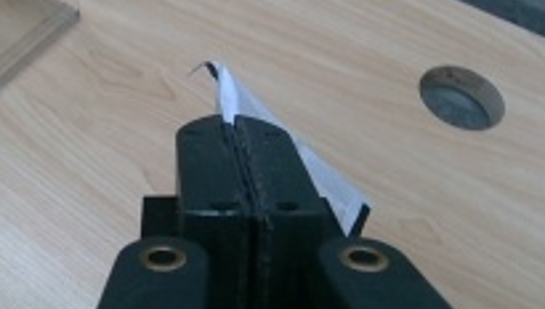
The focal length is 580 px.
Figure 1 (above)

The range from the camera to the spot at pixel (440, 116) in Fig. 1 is 355 millimetres.
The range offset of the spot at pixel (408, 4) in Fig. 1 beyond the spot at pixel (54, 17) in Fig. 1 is 83 millimetres.
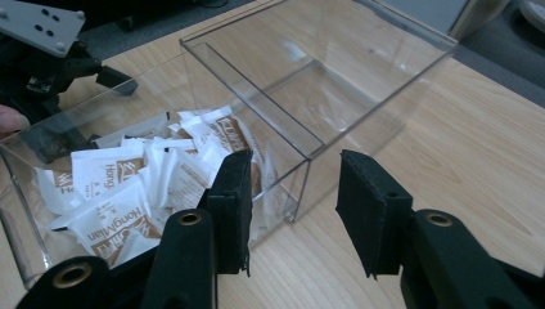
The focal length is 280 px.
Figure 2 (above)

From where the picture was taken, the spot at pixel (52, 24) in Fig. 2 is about 217 millimetres away.
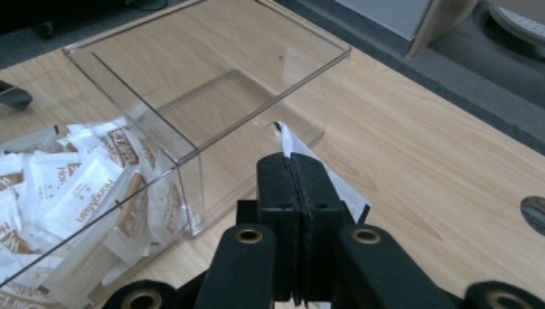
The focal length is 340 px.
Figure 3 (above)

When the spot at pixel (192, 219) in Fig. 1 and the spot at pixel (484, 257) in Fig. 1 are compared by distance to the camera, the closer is the spot at pixel (192, 219) in Fig. 1.
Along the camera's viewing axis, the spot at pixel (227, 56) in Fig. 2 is 281 millimetres out.
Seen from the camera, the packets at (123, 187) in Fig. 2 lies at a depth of 196 millimetres.
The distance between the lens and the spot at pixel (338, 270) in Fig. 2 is 240 millimetres.
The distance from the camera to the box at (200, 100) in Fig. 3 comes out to 401 millimetres.
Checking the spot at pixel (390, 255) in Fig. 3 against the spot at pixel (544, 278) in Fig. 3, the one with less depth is the spot at pixel (390, 255) in Fig. 3.
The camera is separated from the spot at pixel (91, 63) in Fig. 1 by 325 millimetres.
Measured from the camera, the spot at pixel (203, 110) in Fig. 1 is 321 millimetres away.
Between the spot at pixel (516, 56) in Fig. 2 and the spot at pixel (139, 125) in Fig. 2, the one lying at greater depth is the spot at pixel (516, 56) in Fig. 2.
